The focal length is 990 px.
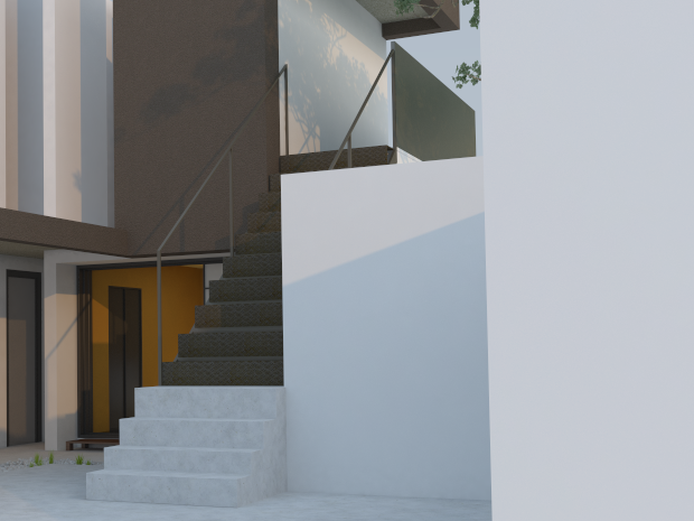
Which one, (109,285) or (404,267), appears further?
(109,285)

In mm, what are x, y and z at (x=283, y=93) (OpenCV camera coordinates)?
(-637, -1671, 9989)

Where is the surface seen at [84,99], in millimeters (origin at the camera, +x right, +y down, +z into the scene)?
(-3029, -1857, 11404)

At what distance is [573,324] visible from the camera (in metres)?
2.30

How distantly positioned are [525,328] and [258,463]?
174 inches

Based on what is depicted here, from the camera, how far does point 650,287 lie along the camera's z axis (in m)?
2.25

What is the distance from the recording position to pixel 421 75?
34.3 feet

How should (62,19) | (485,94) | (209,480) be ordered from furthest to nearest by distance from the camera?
(62,19)
(209,480)
(485,94)

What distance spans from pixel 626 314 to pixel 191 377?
18.2ft

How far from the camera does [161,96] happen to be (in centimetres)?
1002

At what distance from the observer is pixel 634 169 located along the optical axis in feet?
7.48

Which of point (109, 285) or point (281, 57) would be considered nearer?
point (281, 57)

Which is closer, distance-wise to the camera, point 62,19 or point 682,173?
point 682,173

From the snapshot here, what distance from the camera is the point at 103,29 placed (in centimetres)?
1184

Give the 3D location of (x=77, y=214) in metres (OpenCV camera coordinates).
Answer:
(-3.05, -0.52, 11.16)

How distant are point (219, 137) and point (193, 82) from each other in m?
0.65

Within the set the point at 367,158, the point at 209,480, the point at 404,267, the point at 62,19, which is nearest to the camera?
the point at 209,480

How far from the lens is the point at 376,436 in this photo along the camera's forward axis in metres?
6.68

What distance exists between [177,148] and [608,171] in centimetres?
800

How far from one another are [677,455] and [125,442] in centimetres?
539

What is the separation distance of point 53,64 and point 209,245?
3.04 metres

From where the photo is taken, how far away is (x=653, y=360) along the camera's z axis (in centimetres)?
223

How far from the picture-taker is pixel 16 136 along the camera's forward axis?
12.1 meters
